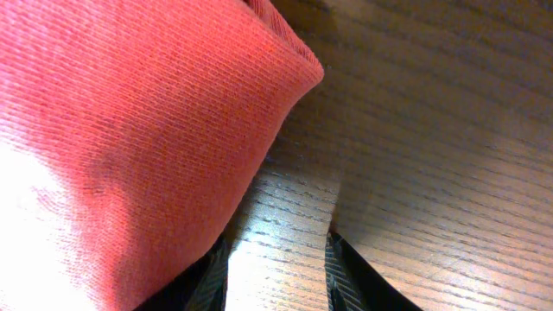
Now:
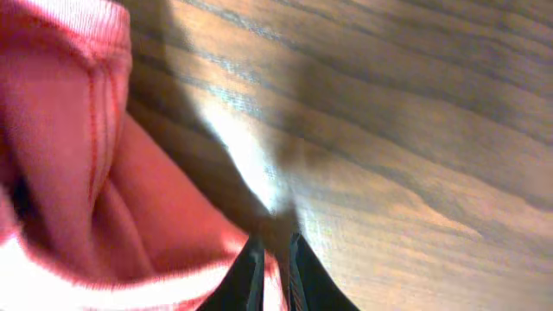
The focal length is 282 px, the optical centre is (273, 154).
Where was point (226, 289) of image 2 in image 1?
on the gripper
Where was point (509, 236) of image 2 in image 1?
out of view
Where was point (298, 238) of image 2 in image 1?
on the gripper
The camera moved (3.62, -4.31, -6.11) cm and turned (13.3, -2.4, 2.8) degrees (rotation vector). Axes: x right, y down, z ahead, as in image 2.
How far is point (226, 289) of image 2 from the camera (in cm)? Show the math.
In image 1: it moves with the camera, so can't triangulate
Depth ≈ 6.0 cm
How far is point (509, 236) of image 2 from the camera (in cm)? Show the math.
In image 1: out of view, so can't triangulate
Depth ≈ 12.9 cm
